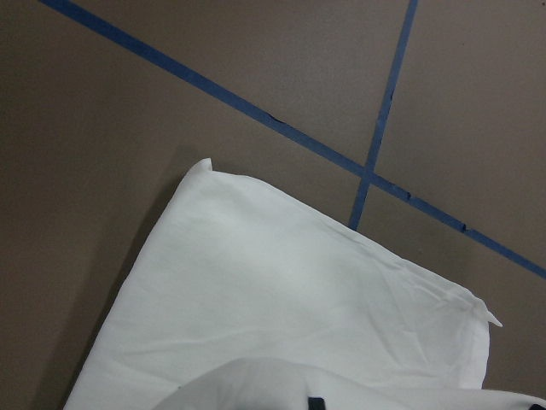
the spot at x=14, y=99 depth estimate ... 232 mm
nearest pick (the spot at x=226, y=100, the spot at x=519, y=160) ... the spot at x=226, y=100
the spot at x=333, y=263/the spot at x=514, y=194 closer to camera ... the spot at x=333, y=263
